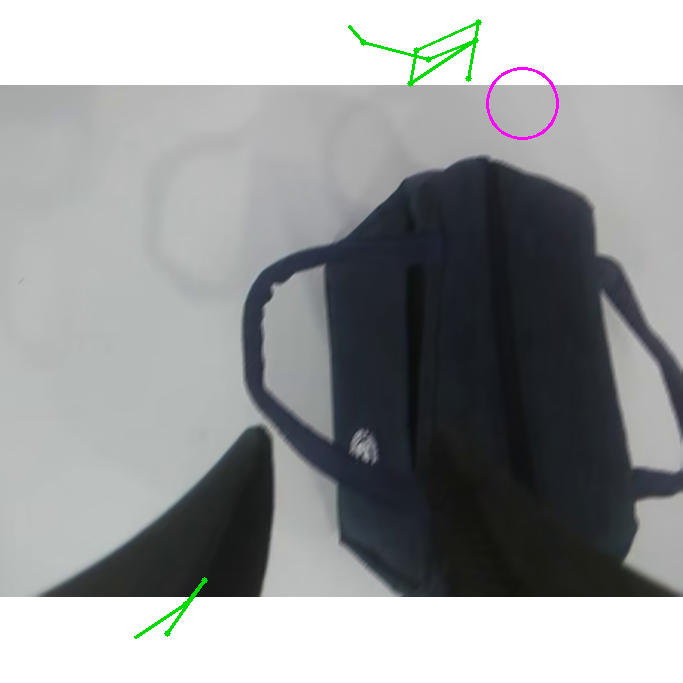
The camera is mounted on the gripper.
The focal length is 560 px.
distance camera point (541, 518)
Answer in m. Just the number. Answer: 0.084
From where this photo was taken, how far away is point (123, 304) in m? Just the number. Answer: 0.392
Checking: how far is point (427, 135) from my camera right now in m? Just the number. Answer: 0.447
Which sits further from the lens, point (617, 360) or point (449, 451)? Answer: point (617, 360)
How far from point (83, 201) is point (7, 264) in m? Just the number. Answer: 0.066
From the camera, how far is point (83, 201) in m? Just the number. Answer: 0.395
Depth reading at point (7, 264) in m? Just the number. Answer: 0.382
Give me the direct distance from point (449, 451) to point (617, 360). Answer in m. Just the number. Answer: 0.402
